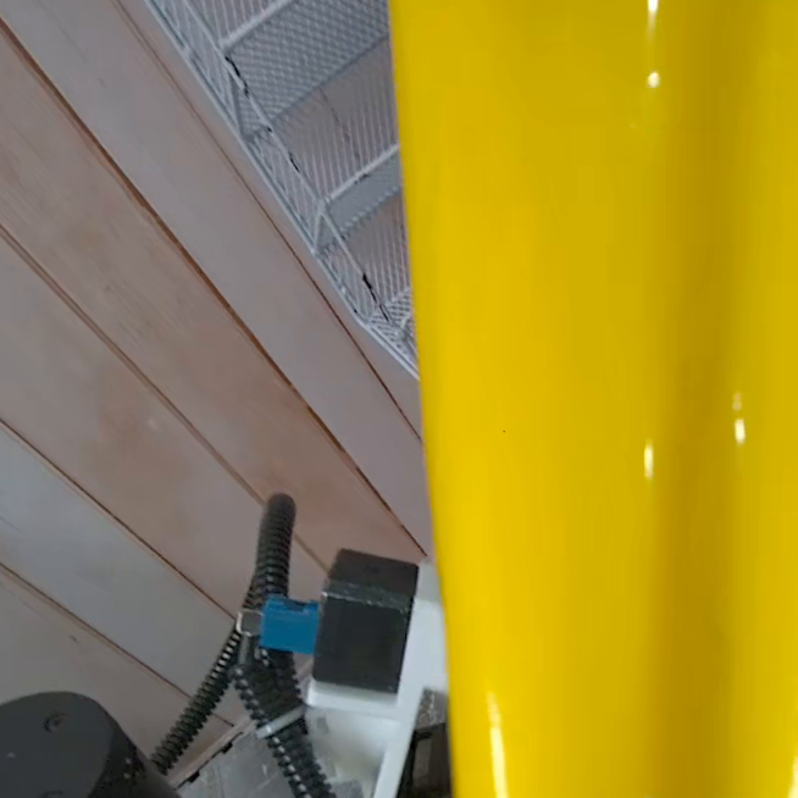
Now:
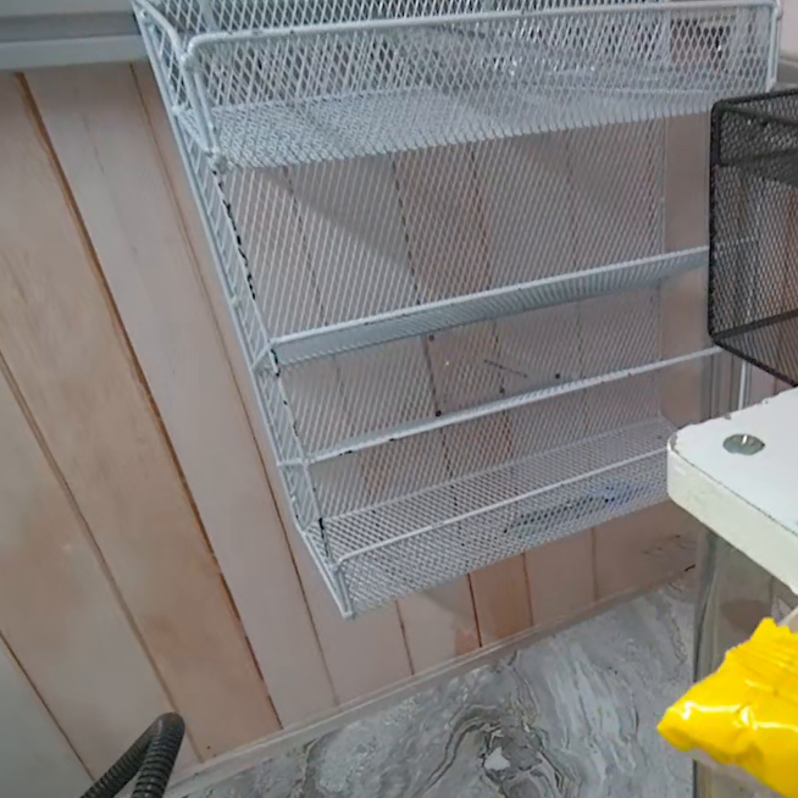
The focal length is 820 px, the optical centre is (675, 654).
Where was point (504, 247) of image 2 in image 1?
out of view
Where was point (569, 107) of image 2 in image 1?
out of view
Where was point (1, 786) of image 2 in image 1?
[198, 680]
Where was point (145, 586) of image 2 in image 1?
[241, 441]
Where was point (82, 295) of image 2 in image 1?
[41, 117]
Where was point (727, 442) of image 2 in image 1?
out of view
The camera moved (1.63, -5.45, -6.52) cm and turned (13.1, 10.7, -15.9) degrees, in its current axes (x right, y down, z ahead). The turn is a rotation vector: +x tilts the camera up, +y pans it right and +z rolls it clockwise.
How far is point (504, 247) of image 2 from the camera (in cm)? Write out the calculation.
In image 1: out of view, so can't triangulate
Estimated depth: about 58.3 cm
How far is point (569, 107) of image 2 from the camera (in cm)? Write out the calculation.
In image 1: out of view, so can't triangulate
Estimated depth: about 45.7 cm
